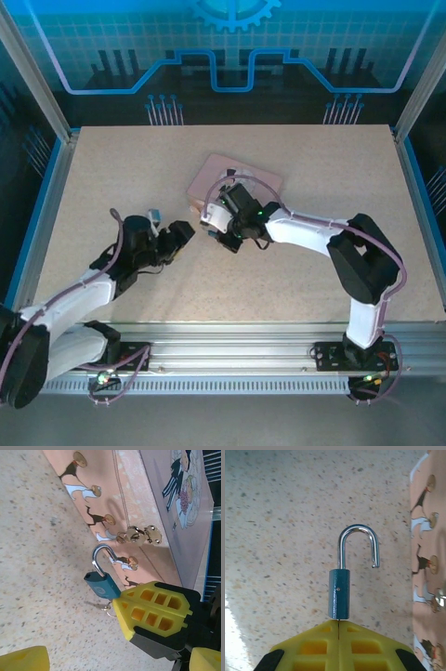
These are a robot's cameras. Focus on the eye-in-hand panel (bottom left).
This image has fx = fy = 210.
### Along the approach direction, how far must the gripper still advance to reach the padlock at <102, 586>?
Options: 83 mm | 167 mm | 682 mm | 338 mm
83 mm

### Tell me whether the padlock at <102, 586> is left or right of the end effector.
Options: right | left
left

